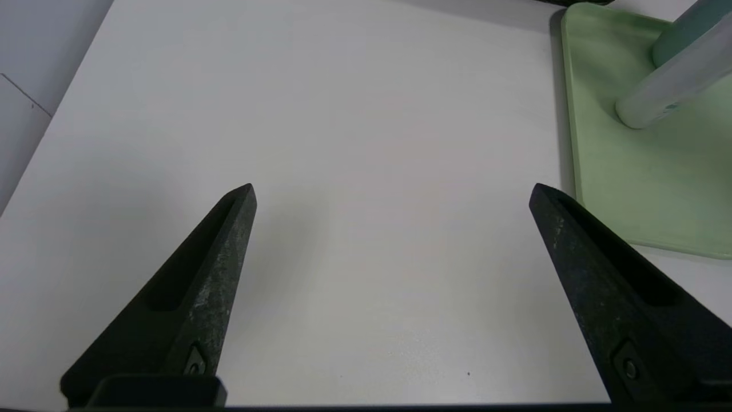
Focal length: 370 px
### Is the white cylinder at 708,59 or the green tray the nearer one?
the white cylinder

